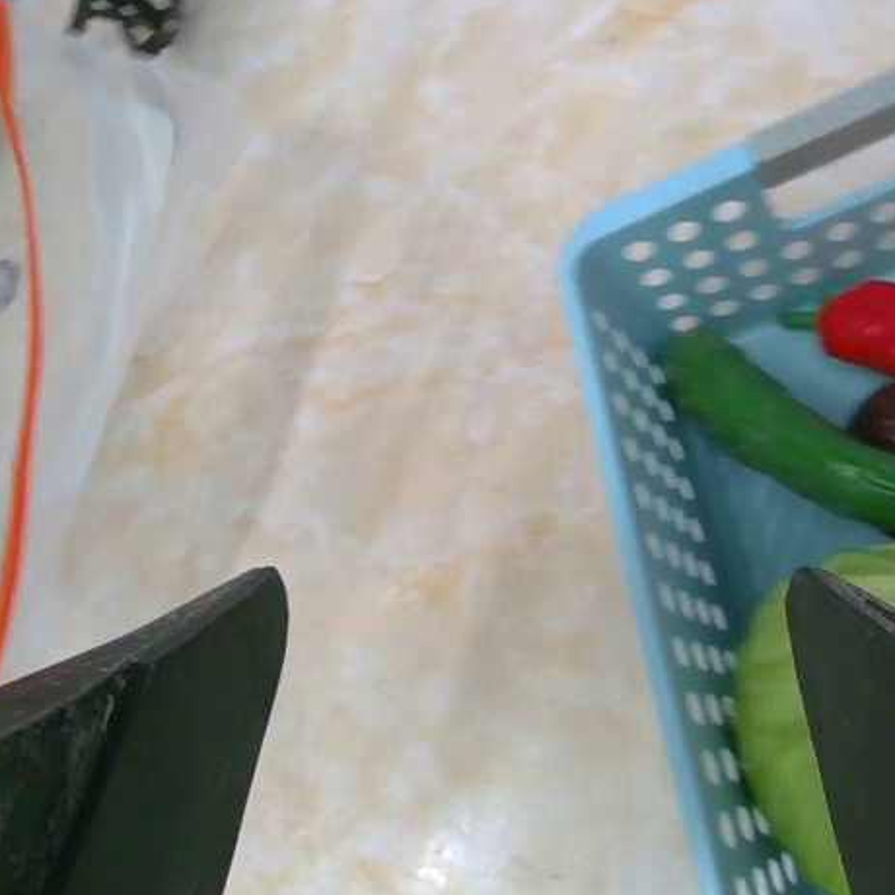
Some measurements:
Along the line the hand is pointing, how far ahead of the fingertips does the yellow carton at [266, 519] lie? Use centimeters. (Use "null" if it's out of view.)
null
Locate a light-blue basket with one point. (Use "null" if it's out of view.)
[627, 442]
